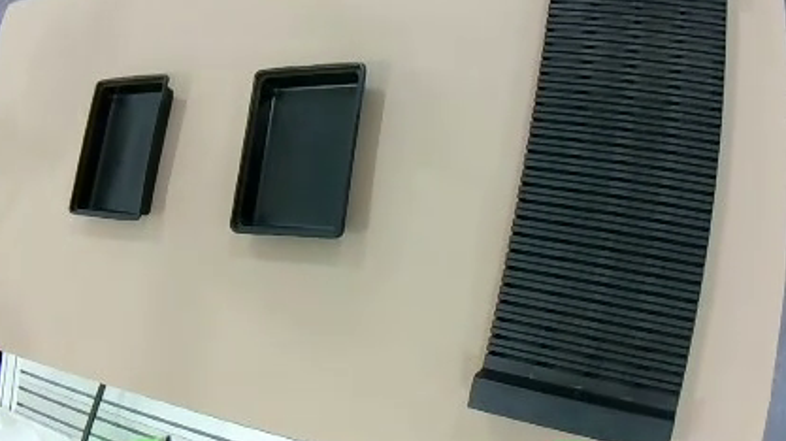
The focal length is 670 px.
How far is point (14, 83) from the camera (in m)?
1.008
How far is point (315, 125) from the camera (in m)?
0.735
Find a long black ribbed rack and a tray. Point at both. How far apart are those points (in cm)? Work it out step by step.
Long black ribbed rack: at (589, 345), depth ≈ 55.9 cm
Tray: at (304, 114), depth ≈ 74.3 cm
Gap across the image ≈ 35.4 cm
Depth gap = 74.3 − 55.9 = 18.4 cm
Total distance = √(gap across the image² + depth gap²) = √(35.4² + 18.4²) = 39.9 cm
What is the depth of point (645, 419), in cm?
50.6
